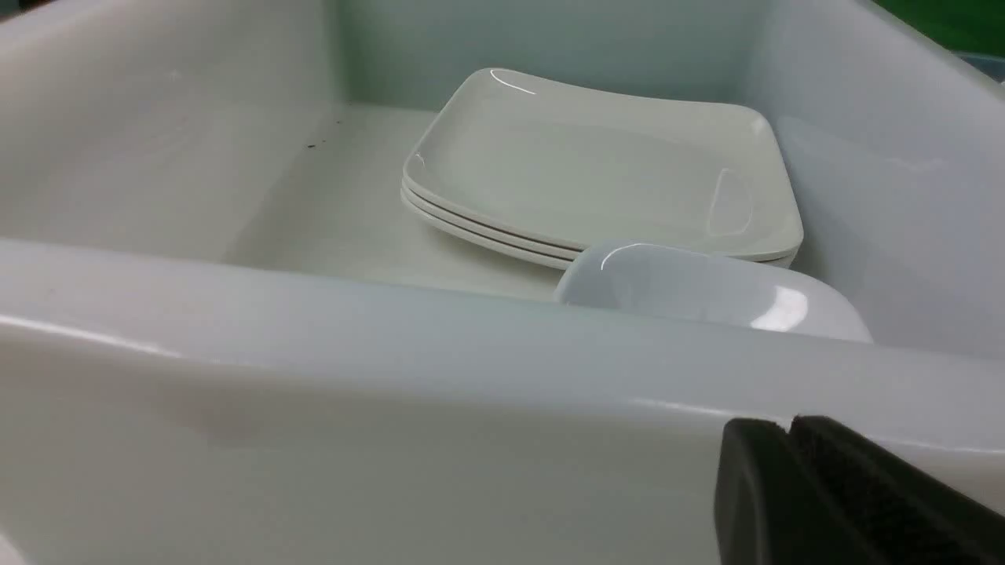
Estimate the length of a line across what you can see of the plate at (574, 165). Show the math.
True size ≈ 23.5 cm
Opposite edges: (419, 140), (794, 198)
Size in the image = sqrt((794 - 419)^2 + (198 - 140)^2) = 379 px
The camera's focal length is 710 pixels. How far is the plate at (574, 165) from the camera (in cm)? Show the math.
Depth = focal length * true size / size in the image = 710 * 23.5 / 379 = 44.0 cm
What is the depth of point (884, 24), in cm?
39.3
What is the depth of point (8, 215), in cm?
25.0
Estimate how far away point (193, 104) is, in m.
0.360
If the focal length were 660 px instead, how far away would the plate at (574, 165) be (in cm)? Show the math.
Depth = focal length * true size / size in the image = 660 * 23.5 / 379 = 40.9 cm
